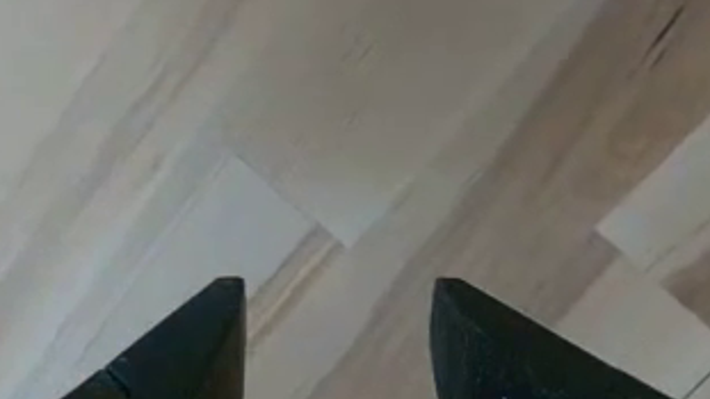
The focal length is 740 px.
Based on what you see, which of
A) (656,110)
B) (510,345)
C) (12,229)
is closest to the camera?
(510,345)

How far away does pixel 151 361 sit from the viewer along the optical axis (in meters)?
0.075

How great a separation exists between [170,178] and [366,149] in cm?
5.7

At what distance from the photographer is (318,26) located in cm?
19.5

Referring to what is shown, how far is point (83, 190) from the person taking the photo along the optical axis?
0.696 ft

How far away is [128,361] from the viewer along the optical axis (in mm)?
75

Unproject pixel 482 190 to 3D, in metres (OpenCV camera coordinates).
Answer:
(0.033, -0.003, 0.202)

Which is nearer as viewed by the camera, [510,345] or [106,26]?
[510,345]

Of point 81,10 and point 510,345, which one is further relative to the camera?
point 81,10

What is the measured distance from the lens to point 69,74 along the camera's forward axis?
204 mm

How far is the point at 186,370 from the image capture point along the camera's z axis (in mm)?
73

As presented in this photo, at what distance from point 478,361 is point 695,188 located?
0.132 meters

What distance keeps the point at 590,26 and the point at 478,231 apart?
0.060m

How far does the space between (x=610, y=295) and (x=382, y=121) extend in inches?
3.02

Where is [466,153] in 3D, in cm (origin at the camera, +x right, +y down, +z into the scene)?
(2.9, -1.2, 20.0)

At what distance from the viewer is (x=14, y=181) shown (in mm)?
213

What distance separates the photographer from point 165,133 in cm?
20.6

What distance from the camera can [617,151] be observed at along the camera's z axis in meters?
0.196

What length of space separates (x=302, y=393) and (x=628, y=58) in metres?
0.129

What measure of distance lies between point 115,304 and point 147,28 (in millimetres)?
84

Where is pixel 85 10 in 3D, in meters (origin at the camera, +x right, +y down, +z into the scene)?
(-0.075, -0.053, 0.199)

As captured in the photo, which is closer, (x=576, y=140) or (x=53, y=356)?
(x=576, y=140)

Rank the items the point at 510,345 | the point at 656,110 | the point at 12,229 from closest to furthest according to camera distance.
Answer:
1. the point at 510,345
2. the point at 656,110
3. the point at 12,229
